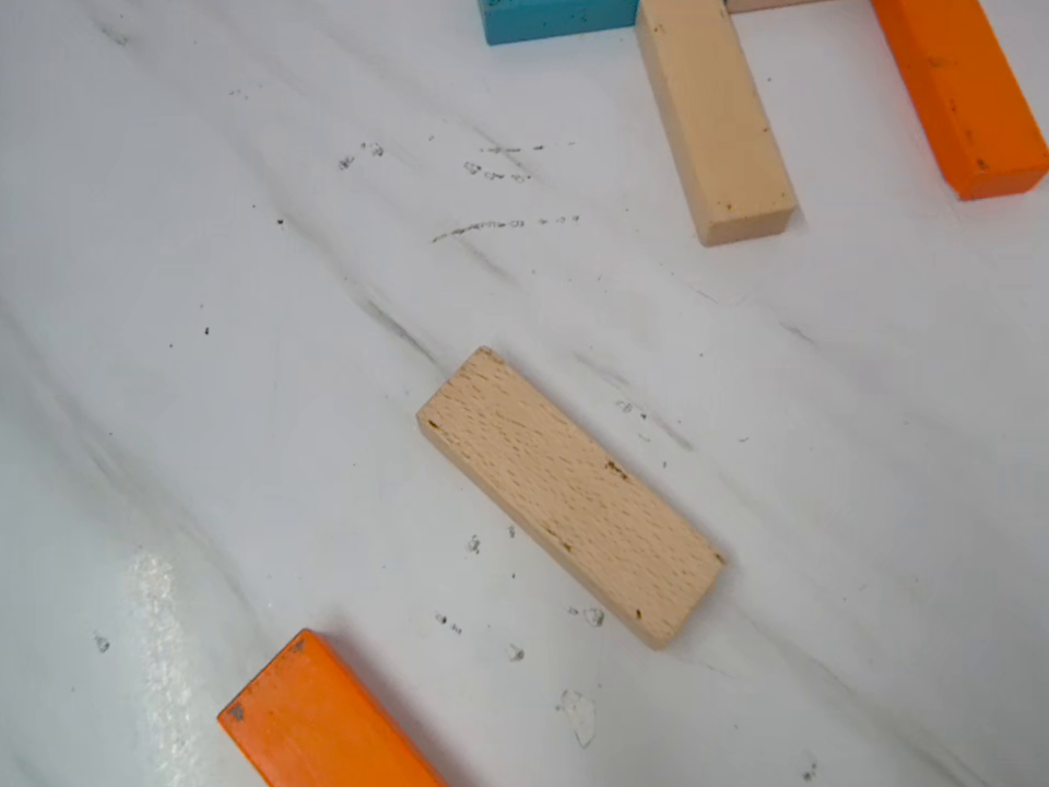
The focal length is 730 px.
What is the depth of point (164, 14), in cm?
26.5
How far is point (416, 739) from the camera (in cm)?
19.0
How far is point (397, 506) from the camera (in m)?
0.210
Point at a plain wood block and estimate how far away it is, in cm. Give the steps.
Location: (502, 431)
Edges: (448, 381), (693, 608)
Size in pixels = sqrt((693 - 448)^2 + (608 - 381)^2) = 334 px
Real size ≈ 8.8 cm
Depth = focal length * real size / size in pixels = 730 * 8.8 / 334 = 19.2 cm
